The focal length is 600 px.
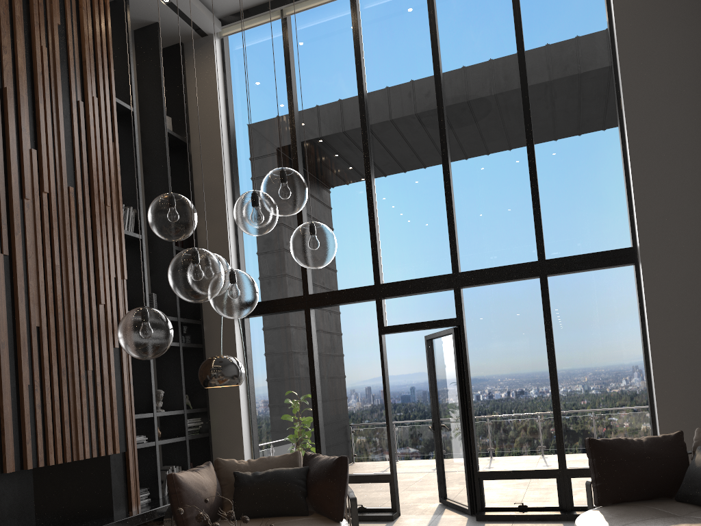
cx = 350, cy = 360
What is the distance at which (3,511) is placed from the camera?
4.77 meters

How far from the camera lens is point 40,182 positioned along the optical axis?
486cm

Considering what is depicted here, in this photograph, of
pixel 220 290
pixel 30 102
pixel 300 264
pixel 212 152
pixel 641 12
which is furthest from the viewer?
pixel 212 152

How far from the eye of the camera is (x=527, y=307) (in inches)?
239

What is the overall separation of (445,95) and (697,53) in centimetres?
233

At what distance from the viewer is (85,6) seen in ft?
18.0

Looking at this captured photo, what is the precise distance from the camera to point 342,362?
6.75 metres

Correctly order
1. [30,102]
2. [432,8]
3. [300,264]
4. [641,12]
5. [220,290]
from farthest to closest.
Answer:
[432,8] → [641,12] → [30,102] → [300,264] → [220,290]

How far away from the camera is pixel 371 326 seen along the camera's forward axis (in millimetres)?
6641

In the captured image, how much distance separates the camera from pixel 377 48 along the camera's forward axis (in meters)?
6.67

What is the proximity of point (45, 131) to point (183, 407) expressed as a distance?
9.79 ft

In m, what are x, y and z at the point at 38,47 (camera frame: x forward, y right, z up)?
(4.92, -2.56, 2.57)

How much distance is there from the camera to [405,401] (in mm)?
24420

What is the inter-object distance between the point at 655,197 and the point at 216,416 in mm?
5072

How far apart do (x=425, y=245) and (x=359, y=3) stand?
2.90m

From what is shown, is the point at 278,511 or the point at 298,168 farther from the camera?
the point at 298,168

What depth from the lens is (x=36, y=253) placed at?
15.6 feet

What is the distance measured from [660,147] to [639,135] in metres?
0.22

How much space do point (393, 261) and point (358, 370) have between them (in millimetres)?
1255

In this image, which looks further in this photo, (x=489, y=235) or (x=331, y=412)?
(x=331, y=412)

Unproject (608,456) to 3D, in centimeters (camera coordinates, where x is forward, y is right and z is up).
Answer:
(443, 191, -71)

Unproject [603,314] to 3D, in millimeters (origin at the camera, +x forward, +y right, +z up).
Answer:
(5808, 2452, 445)

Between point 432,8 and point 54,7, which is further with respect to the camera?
point 432,8
